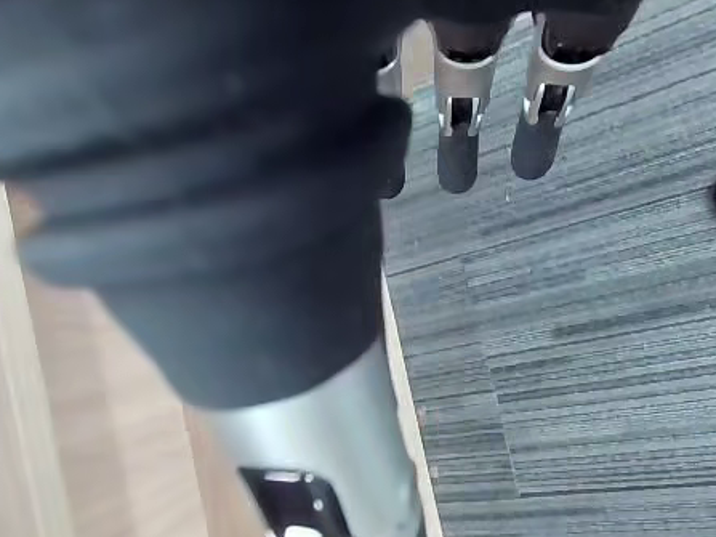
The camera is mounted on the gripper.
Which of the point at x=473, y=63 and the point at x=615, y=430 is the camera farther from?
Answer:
The point at x=615, y=430.
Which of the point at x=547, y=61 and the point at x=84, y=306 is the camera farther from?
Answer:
The point at x=84, y=306.
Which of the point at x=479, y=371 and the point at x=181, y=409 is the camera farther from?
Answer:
The point at x=181, y=409.
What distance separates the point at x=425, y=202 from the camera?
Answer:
653 millimeters.
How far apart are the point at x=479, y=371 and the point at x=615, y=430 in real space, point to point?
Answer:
173 millimeters.
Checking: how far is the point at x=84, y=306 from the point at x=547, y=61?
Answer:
687 millimeters.
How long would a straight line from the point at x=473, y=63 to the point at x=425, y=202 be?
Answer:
528 millimeters.
